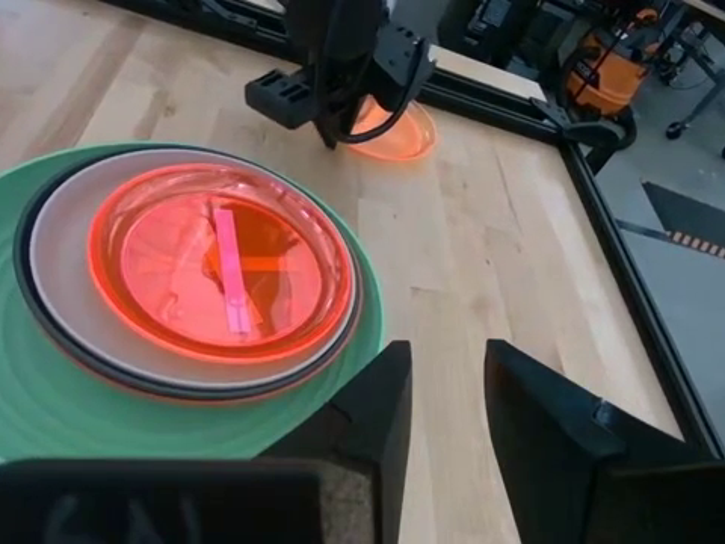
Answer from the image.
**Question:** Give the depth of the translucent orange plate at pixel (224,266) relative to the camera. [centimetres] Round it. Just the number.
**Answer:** 31

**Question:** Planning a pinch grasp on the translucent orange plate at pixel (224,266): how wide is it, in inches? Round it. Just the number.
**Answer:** 6

